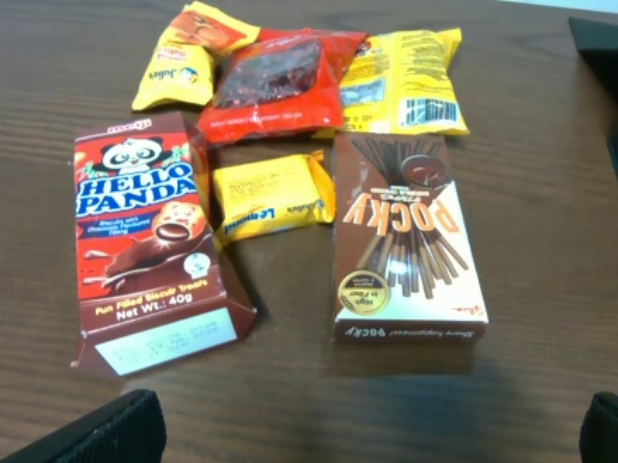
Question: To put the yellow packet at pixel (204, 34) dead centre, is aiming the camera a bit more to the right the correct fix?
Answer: No.

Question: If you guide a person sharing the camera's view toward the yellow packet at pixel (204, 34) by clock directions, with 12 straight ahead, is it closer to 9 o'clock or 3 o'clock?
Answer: 9 o'clock.

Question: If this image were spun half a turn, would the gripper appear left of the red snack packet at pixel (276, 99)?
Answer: Yes.

